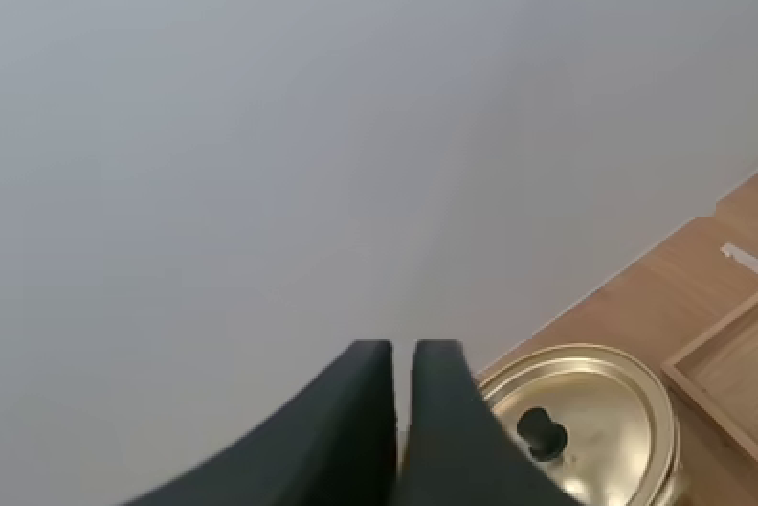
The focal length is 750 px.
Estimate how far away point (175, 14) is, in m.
0.502
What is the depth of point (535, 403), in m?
0.573
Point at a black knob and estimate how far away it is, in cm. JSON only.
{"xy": [540, 430], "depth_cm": 52.1}
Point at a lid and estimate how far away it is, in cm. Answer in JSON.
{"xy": [588, 411], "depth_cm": 54.8}
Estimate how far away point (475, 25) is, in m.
0.578
